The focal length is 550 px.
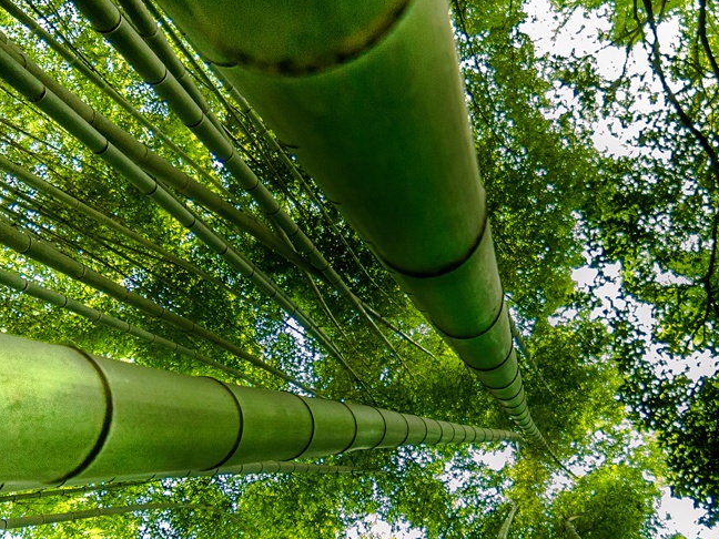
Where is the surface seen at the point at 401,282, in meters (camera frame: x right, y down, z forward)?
(0.14, 0.07, 1.70)

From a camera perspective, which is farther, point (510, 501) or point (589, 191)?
point (510, 501)

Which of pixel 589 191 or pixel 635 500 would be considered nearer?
pixel 589 191

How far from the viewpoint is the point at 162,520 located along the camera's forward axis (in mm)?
7565

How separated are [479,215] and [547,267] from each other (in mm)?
6134

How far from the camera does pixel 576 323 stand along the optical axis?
7.90 metres

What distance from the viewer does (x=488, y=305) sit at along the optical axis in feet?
6.97

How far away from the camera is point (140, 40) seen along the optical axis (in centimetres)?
229

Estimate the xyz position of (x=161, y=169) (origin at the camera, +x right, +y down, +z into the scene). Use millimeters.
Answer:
(-841, -379, 2628)

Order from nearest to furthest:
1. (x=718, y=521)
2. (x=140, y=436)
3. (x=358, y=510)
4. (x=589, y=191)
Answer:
(x=140, y=436)
(x=718, y=521)
(x=589, y=191)
(x=358, y=510)

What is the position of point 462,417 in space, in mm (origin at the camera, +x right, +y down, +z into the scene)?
(1469, 2153, 7367)

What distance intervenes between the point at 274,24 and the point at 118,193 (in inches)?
267

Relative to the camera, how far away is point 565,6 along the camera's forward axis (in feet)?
23.0

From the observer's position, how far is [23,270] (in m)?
9.07

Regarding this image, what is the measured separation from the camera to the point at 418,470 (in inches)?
317

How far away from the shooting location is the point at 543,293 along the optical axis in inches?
300

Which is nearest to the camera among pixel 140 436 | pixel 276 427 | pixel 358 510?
pixel 140 436

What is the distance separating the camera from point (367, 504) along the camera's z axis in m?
7.67

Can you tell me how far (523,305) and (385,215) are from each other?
6.87 m

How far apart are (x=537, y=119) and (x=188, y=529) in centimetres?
704

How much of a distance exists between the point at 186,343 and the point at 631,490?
277 inches

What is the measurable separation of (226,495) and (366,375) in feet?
8.76
